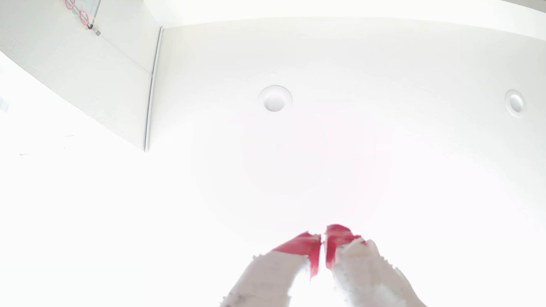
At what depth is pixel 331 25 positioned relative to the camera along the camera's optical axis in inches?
31.40

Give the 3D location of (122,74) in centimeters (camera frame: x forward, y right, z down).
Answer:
(66.6, -29.3, -15.5)

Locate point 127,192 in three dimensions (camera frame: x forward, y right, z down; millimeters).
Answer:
(779, -322, 85)

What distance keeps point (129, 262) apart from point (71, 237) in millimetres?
177

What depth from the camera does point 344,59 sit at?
2.550 ft

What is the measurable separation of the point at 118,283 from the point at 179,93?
458mm

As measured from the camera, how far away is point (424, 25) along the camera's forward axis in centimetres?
77.2

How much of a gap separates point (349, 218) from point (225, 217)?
0.244 metres

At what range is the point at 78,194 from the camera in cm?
78.7

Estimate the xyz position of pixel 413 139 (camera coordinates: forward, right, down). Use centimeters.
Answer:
(72.9, 28.5, -2.9)

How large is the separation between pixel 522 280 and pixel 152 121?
3.042 feet

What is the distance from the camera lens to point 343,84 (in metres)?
0.767

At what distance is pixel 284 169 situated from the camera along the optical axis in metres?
0.751

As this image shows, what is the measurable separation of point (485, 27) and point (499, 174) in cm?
36.7

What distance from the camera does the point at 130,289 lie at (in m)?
0.748

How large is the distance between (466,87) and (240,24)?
52.9 centimetres

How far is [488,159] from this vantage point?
0.702 metres

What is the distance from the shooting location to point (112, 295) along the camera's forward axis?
29.46 inches
